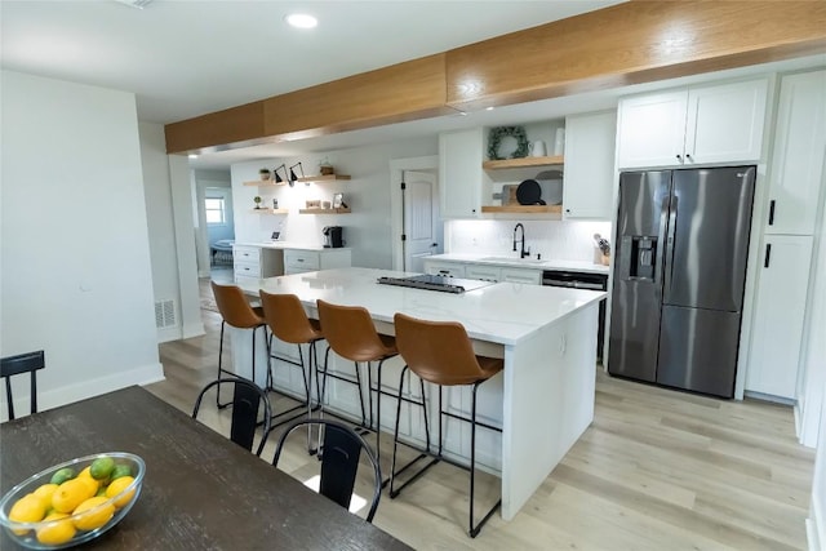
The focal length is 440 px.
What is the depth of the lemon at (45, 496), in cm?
99.8
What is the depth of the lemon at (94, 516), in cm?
96.1
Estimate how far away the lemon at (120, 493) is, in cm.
102.9
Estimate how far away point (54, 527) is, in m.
0.926
